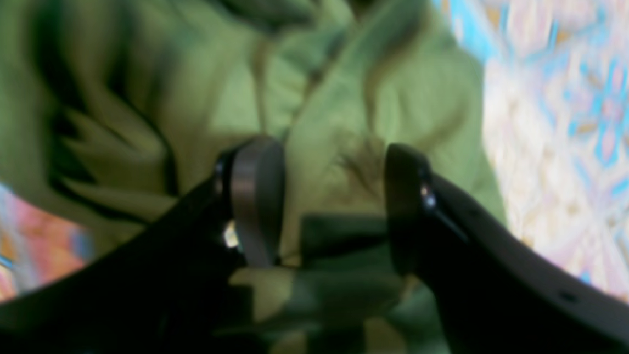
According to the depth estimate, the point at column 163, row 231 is 72mm from the camera.
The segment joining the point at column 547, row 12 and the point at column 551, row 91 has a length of 52mm.
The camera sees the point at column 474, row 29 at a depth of 175mm.
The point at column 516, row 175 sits 160mm from the camera.
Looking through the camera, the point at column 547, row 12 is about 179mm away.
